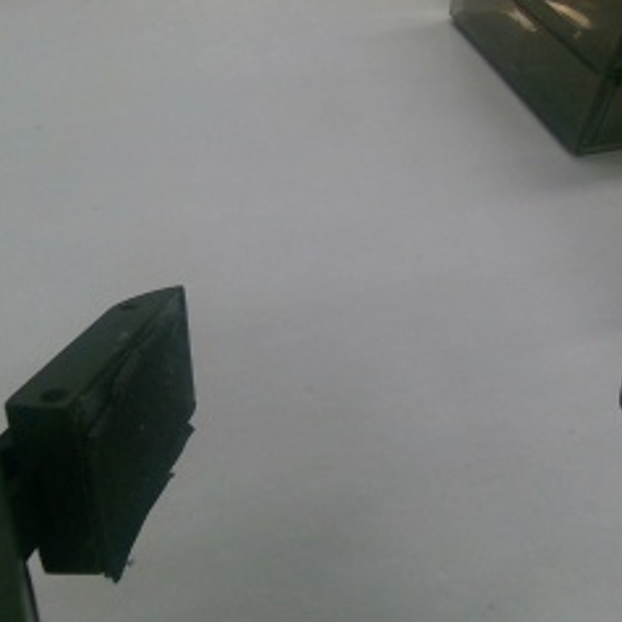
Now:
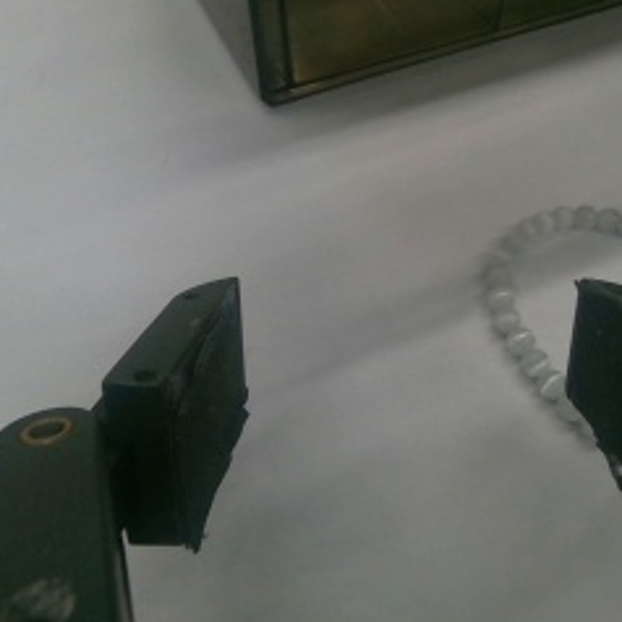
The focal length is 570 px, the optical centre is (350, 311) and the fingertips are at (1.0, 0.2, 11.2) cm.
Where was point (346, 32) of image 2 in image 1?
out of view
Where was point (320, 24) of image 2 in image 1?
out of view
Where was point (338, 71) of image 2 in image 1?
out of view
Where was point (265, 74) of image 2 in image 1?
[587, 131]
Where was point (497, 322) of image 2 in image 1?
out of view
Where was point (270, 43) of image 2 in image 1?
[601, 110]
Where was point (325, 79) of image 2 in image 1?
[620, 141]
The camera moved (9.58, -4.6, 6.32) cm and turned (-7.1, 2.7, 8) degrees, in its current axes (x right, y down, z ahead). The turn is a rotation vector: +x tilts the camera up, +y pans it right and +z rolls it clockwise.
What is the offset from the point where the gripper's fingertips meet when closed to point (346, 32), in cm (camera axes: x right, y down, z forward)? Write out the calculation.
Same point in image 1: out of view, so can't triangulate
Depth by eye ≈ 15.8 cm
Right of the camera = (x − centre x) × depth ÷ focal length = (346 − 350) × 15.8 ÷ 570 = -0.1 cm
Down from the camera = (y − centre y) × depth ÷ focal length = (32 − 311) × 15.8 ÷ 570 = -7.7 cm
From the fingertips = (right, down, depth) − fingertips = (-0.1, -7.7, 15.8) − (1.0, 0.2, 11.2) = (-1.1, -7.9, 4.6) cm
Between the fingers? no
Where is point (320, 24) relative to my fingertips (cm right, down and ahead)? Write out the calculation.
Same point in image 1: out of view, so can't triangulate
Depth by eye ≈ 15.3 cm
Right of the camera = (x − centre x) × depth ÷ focal length = (320 − 350) × 15.3 ÷ 570 = -0.8 cm
Down from the camera = (y − centre y) × depth ÷ focal length = (24 − 311) × 15.3 ÷ 570 = -7.7 cm
From the fingertips = (right, down, depth) − fingertips = (-0.8, -7.7, 15.3) − (1.0, 0.2, 11.2) = (-1.8, -7.9, 4.1) cm
Between the fingers? no
